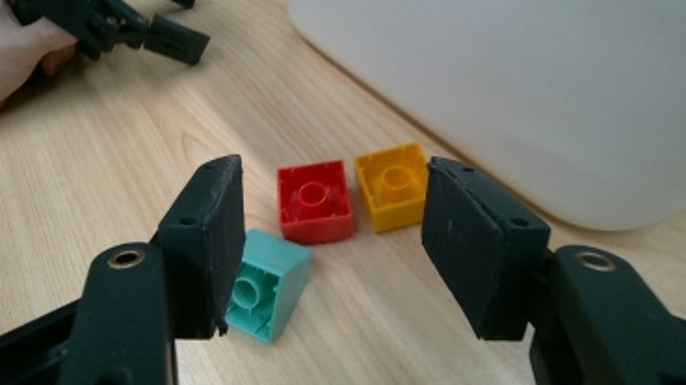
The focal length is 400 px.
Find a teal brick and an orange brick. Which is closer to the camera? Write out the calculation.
Teal brick: pixel (270, 283), depth: about 16.7 cm
Orange brick: pixel (391, 185), depth: about 18.8 cm
Comparison: 16.7 < 18.8
Answer: teal brick
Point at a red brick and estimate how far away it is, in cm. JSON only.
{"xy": [313, 199], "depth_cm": 18.9}
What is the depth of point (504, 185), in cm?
18.9
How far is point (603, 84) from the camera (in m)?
0.118
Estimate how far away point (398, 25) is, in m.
0.180
